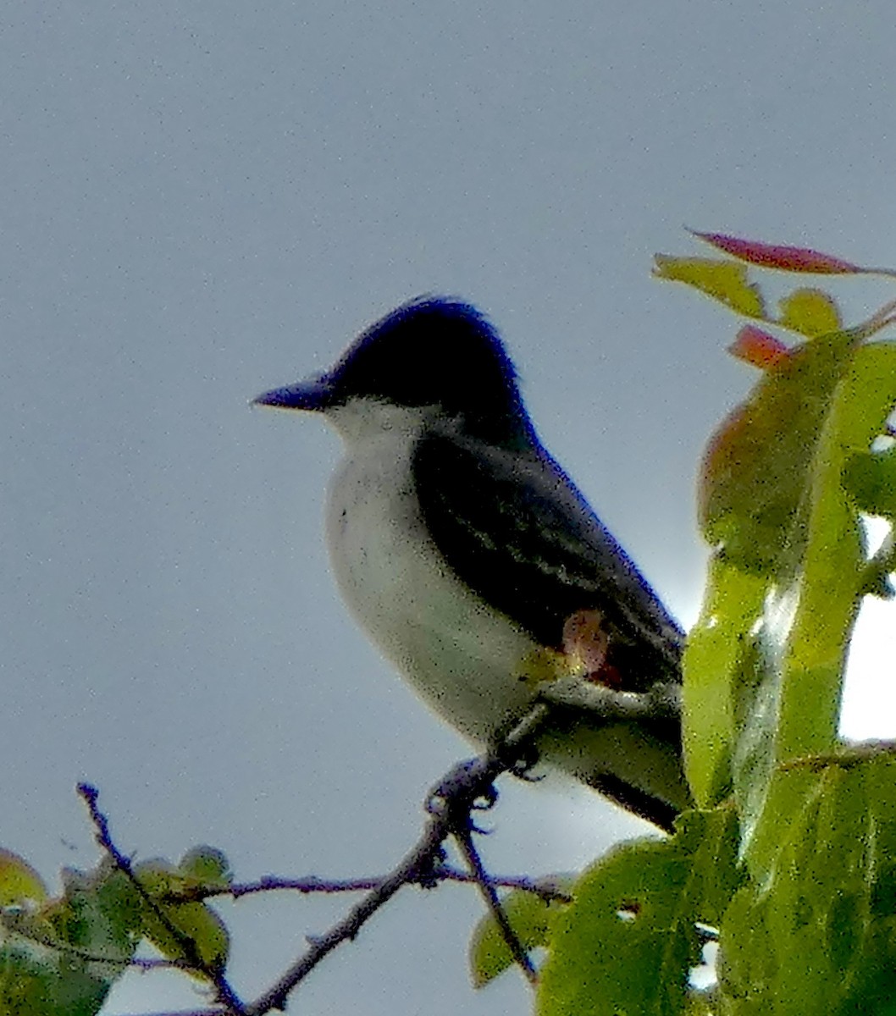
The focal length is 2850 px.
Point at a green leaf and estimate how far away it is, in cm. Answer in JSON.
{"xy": [717, 676], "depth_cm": 48.4}
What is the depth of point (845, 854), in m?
0.477
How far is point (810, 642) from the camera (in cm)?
47.2
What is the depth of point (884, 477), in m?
0.474
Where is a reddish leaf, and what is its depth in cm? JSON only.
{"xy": [780, 256], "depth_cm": 49.7}
